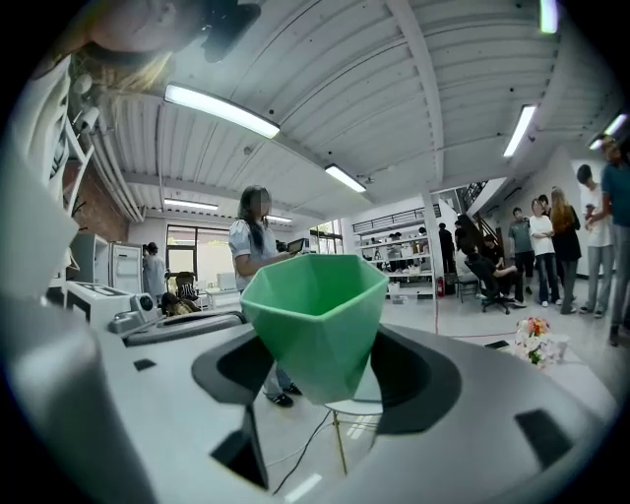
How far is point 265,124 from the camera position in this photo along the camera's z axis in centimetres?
131.6

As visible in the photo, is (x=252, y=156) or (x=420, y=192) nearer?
(x=252, y=156)

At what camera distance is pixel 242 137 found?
5.962ft

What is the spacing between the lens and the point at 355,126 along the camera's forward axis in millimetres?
1816

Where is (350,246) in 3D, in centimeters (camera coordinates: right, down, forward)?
(132.1, -17.1, 584.2)

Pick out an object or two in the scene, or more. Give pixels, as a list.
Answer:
- cup (316, 320)

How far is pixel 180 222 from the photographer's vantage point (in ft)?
13.139

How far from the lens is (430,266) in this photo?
10.336 feet

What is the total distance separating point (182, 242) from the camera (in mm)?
4103

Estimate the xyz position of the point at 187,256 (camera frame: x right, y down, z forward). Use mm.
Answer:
(-4530, 194, 4194)

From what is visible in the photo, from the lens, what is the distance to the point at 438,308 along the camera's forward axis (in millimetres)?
2413

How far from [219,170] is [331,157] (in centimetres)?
224.2

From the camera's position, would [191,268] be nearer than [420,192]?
No

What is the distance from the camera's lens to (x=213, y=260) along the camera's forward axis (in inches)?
185.07

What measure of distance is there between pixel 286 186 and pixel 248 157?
129.5cm

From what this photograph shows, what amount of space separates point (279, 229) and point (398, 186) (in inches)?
177.68

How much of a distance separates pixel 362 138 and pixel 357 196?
2.275 m

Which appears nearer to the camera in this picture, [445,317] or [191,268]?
[445,317]
